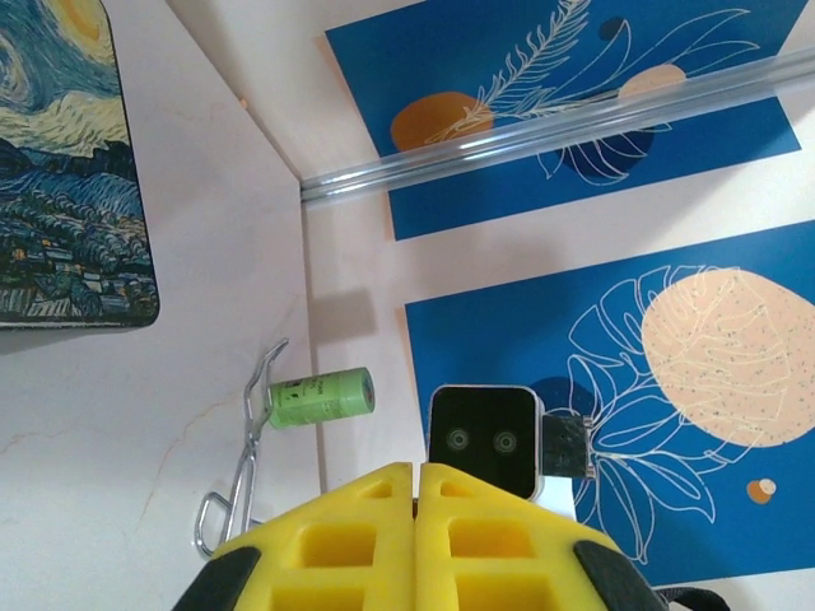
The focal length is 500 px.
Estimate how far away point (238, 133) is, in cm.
60.7
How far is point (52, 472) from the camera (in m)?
0.269
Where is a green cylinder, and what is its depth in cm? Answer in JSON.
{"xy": [338, 395], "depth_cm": 51.4}
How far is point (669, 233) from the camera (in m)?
0.729
